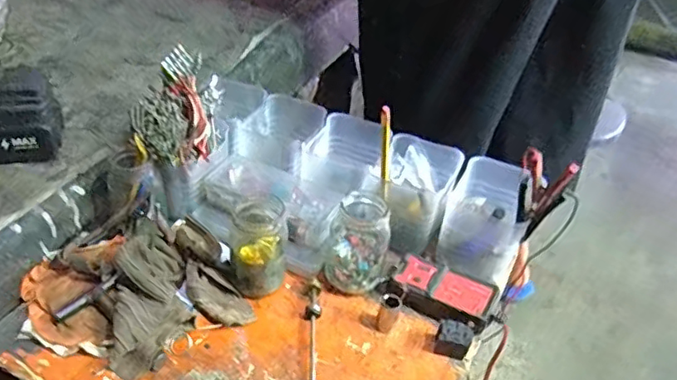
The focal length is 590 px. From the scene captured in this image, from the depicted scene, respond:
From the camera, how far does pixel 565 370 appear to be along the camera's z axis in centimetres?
119.7

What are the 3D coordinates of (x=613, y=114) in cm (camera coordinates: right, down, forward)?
(84.5, -22.8, 200.8)

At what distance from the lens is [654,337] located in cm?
128.0

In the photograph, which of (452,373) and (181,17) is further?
(181,17)

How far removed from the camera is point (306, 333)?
597 mm

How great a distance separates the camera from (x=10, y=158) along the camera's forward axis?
640mm

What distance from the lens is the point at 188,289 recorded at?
61.0cm

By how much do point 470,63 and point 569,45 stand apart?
0.513 ft

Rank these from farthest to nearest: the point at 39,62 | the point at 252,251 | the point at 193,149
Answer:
the point at 39,62, the point at 193,149, the point at 252,251

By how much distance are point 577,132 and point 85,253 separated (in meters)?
0.805

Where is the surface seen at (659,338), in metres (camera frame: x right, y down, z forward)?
(0.648, 0.311, 1.280)

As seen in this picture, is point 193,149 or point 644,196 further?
point 644,196

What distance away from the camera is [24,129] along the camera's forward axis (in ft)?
2.074

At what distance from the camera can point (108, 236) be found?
25.57 inches

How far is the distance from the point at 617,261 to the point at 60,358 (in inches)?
50.81

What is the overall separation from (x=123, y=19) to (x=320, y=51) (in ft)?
1.157

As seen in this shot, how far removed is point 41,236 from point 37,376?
0.157 m

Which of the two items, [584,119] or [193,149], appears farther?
[584,119]

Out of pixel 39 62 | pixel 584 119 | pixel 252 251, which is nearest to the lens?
pixel 252 251

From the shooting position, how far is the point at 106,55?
88.4cm

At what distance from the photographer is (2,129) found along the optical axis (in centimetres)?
62.1

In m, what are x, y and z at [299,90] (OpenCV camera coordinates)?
(-0.075, -0.179, 1.083)

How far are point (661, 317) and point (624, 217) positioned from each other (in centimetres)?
33.6
